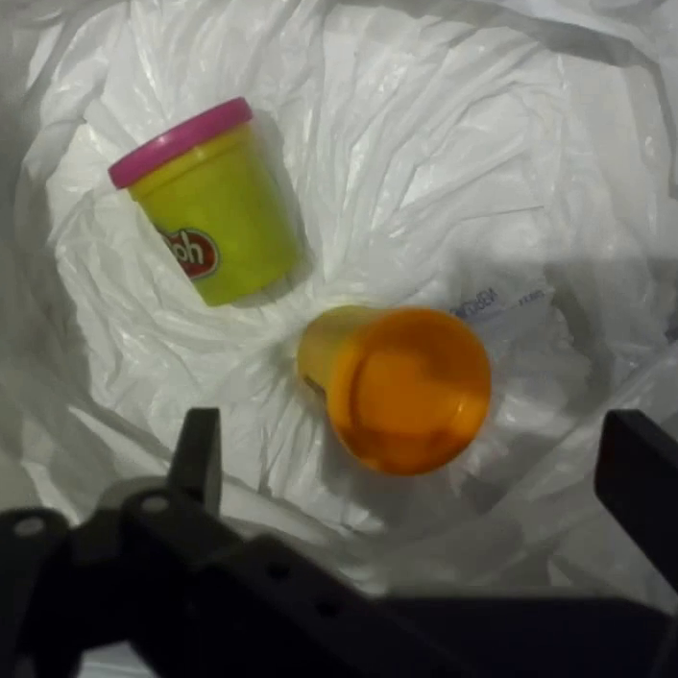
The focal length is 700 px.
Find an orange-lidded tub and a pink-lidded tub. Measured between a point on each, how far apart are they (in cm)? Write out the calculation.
Orange-lidded tub: at (406, 390), depth ≈ 20.4 cm
Pink-lidded tub: at (229, 222), depth ≈ 21.6 cm
Gap across the image ≈ 7.3 cm
Depth gap = 21.6 - 20.4 = 1.2 cm
Distance = √(gap across the image² + depth gap²) = √(7.3² + 1.2²) = 7.4 cm
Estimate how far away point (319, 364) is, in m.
0.217
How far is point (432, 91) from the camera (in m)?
0.237
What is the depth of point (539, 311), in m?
0.247
